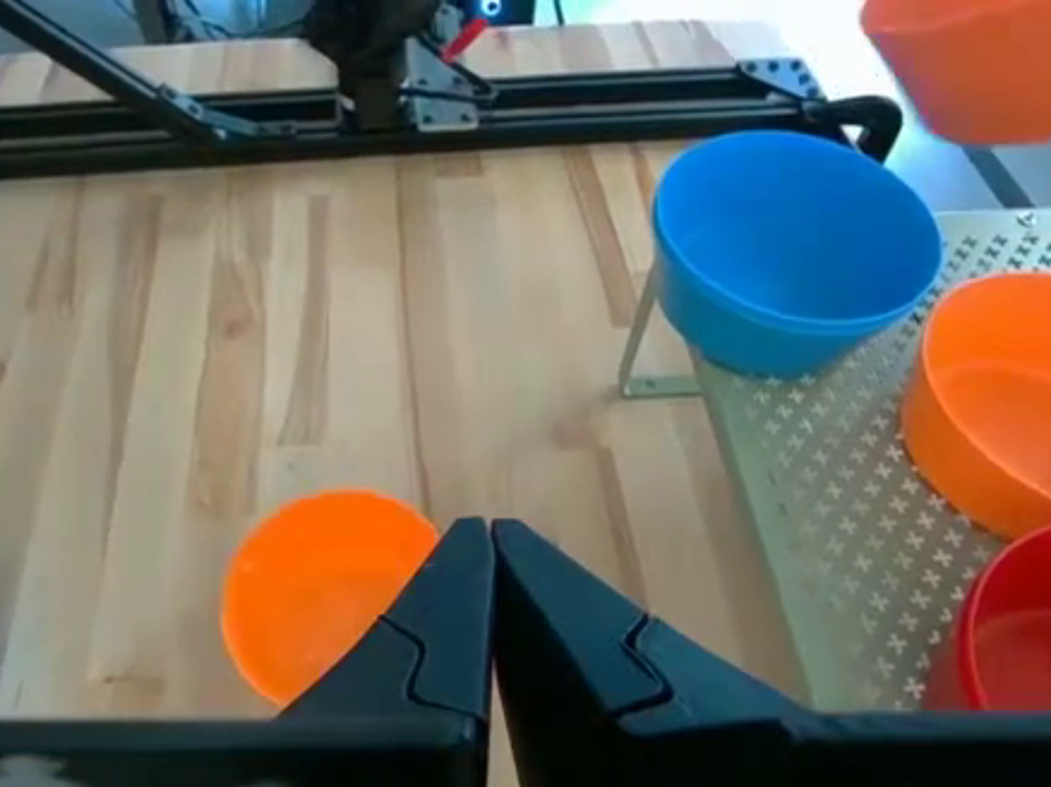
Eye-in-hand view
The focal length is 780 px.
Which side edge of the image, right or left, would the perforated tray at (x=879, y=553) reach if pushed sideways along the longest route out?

left

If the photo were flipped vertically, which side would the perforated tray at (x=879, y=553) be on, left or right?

right

